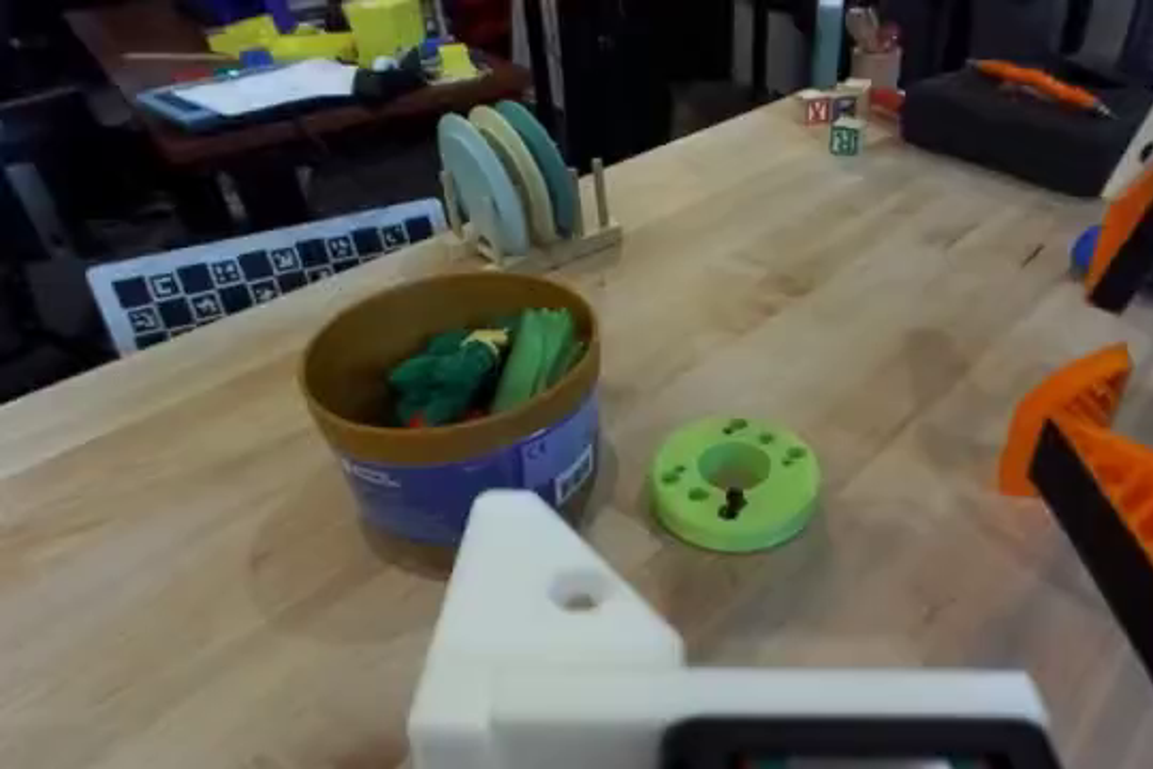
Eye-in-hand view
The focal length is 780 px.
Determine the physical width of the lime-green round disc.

8.5 cm

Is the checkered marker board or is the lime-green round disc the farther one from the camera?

The checkered marker board

